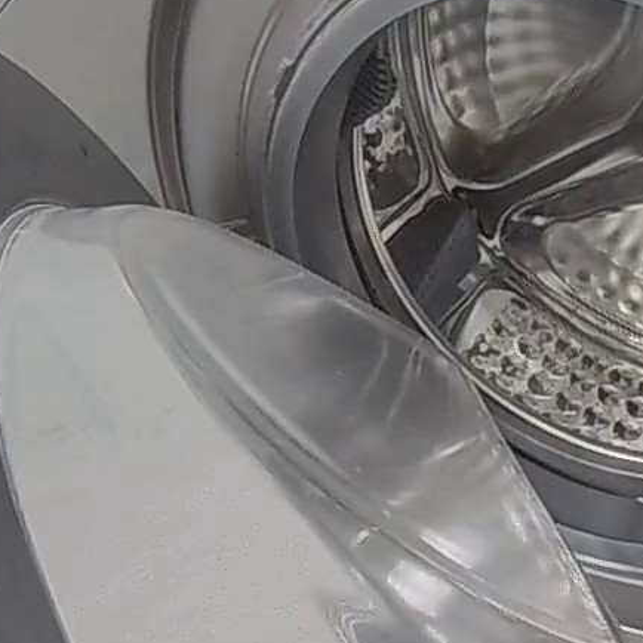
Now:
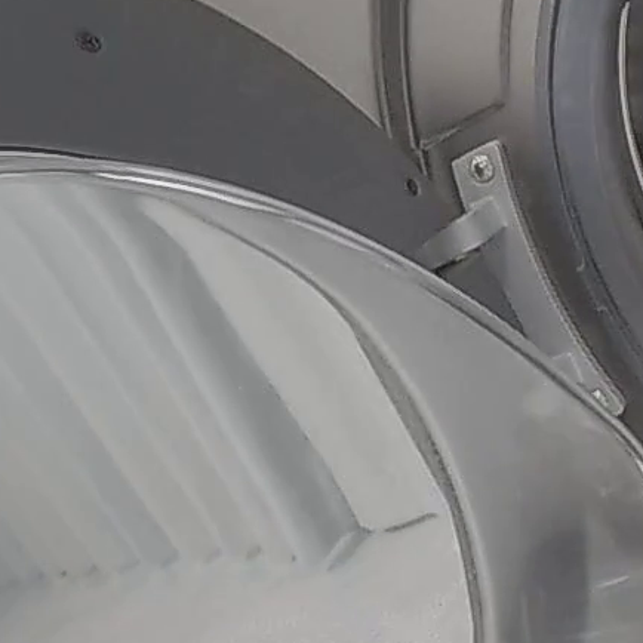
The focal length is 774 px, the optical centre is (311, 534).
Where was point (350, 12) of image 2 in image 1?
[142, 123]
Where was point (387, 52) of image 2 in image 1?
[162, 143]
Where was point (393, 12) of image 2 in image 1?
[170, 129]
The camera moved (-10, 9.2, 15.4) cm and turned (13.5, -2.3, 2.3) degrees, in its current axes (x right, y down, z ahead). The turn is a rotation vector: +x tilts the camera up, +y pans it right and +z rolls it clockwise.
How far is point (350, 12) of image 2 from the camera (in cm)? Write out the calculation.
Match in image 1: (142, 123)
Lens distortion: too large to triangulate
Depth: about 28.6 cm
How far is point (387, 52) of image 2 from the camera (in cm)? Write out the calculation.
Match in image 1: (162, 143)
Lens distortion: too large to triangulate
Depth: about 29.2 cm
